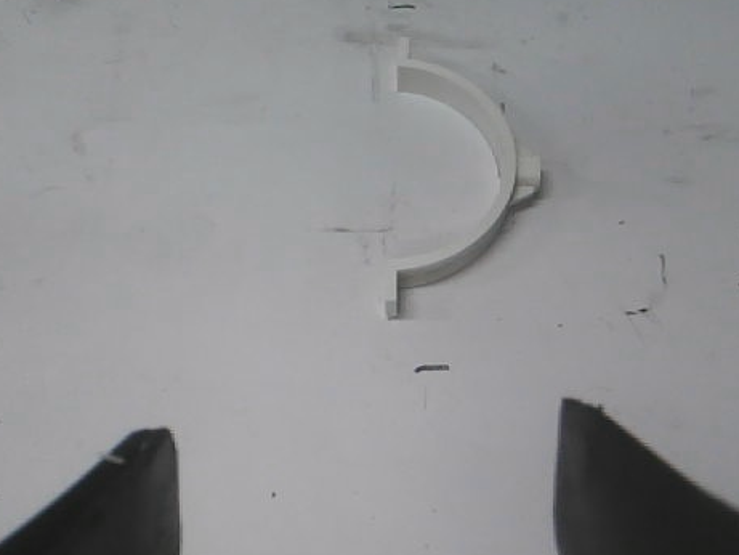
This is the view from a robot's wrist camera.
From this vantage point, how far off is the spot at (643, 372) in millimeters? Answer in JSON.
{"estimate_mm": 352}
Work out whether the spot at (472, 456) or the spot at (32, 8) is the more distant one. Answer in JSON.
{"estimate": "spot at (32, 8)"}
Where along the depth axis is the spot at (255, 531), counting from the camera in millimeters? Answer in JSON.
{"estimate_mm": 329}
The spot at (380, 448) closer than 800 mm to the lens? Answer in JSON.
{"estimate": true}
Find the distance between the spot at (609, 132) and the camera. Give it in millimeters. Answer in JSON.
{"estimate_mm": 407}
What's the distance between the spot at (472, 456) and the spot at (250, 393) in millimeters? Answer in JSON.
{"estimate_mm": 101}
